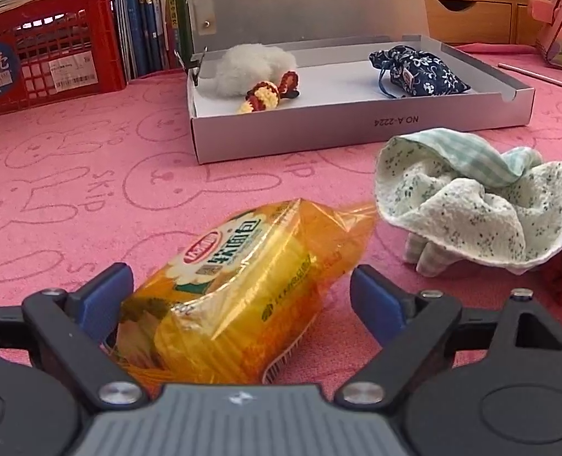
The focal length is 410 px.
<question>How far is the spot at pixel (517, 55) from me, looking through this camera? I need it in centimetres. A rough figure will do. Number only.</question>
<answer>53</answer>
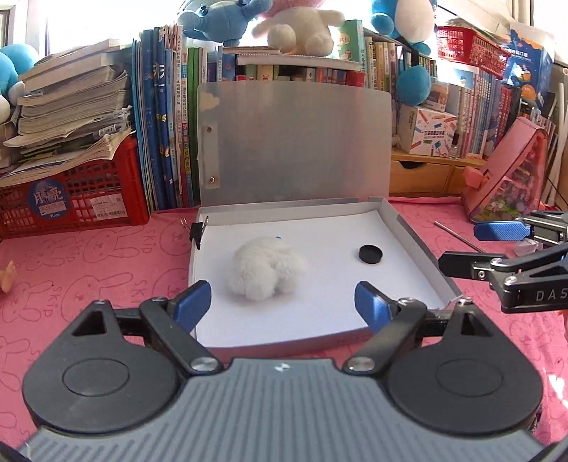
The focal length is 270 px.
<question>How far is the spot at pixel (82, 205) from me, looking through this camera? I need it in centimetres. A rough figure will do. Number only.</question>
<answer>34</answer>
